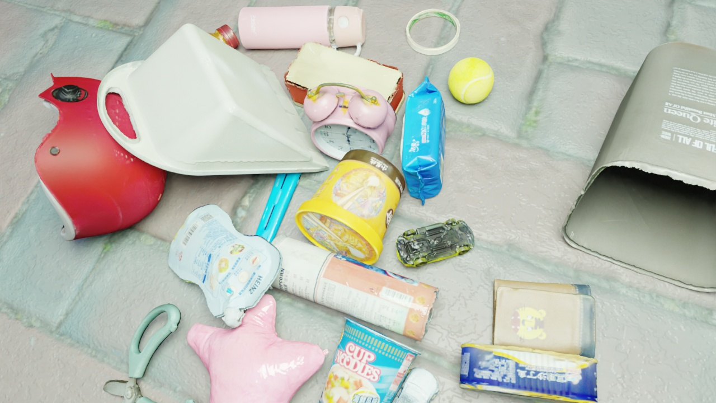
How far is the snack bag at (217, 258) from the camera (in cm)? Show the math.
Opposite edges: (177, 232), (263, 295)
Real size: about 13.6 cm
Apparent size = sqrt((263 - 177)^2 + (295 - 232)^2) = 107 px
Focal length: about 510 px
Distance from the camera = focal length * real size / apparent size = 510 * 13.6 / 107 = 64.8 cm
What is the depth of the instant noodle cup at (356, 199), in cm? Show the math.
Opposite edges: (368, 150), (331, 252)
Real size: about 14.0 cm
Apparent size = sqrt((368 - 331)^2 + (252 - 150)^2) = 109 px
Distance from the camera = focal length * real size / apparent size = 510 * 14.0 / 109 = 65.5 cm
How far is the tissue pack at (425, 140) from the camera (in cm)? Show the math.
Opposite edges: (423, 80), (423, 205)
Real size: about 17.0 cm
Apparent size = 205 - 80 = 125 px
Distance from the camera = focal length * real size / apparent size = 510 * 17.0 / 125 = 69.4 cm
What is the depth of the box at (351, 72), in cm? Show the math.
Opposite edges: (284, 76), (403, 87)
Real size: about 17.9 cm
Apparent size = sqrt((403 - 284)^2 + (87 - 76)^2) = 120 px
Distance from the camera = focal length * real size / apparent size = 510 * 17.9 / 120 = 76.1 cm
